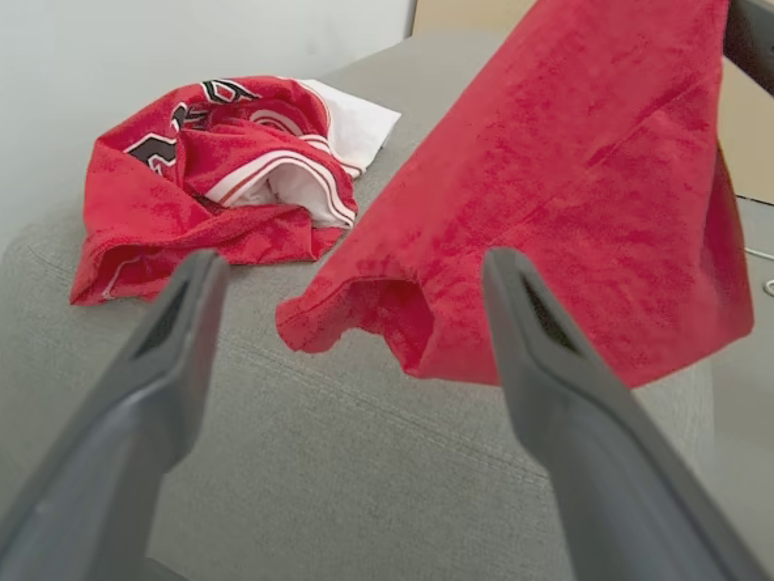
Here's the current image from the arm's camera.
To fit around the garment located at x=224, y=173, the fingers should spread 13.8 cm.
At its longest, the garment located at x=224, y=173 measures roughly 26.0 cm.
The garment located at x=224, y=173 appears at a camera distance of 45.0 cm.
